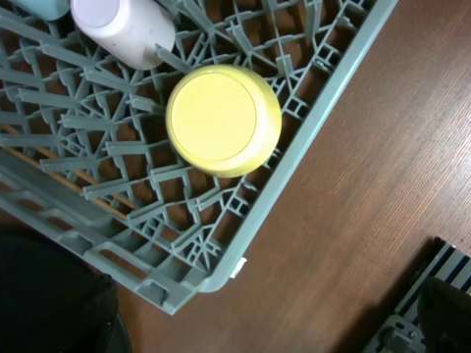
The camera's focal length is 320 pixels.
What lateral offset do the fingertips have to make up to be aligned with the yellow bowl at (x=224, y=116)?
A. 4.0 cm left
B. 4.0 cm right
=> A
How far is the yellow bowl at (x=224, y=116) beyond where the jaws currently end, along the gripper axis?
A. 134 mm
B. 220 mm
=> B
